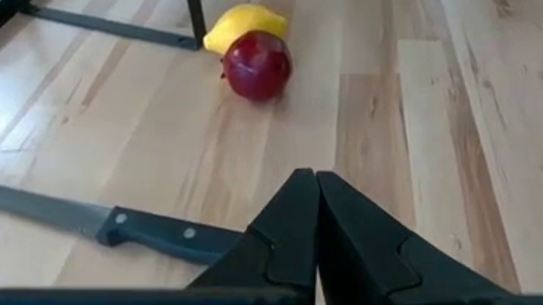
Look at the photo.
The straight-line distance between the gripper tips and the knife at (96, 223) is 7.2 inches.
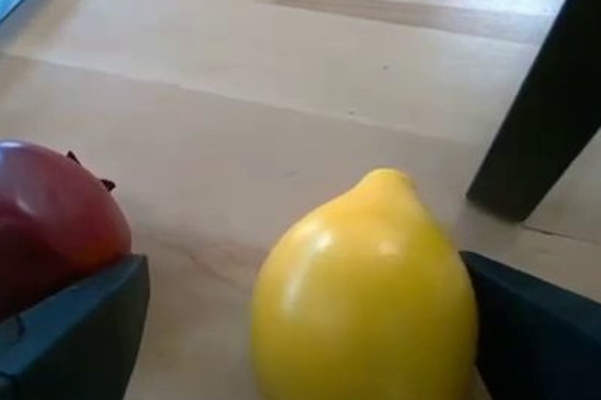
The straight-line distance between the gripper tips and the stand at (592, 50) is 2.6 inches.
